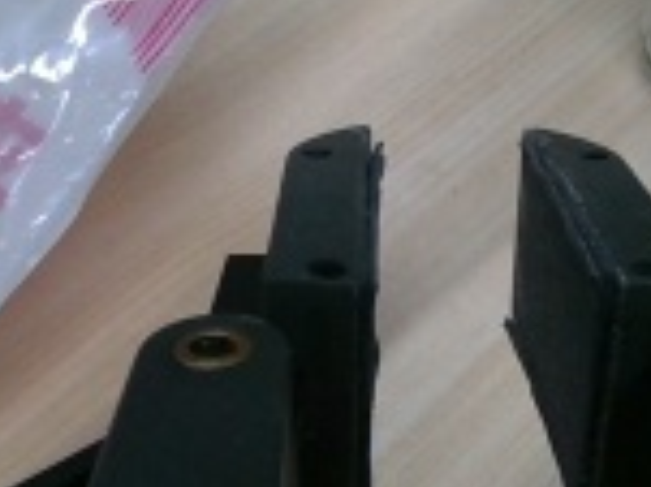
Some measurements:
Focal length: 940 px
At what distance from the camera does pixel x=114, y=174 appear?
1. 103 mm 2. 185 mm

2

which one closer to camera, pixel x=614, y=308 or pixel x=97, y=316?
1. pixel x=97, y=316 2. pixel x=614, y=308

2

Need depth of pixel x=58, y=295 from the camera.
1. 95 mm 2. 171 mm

2

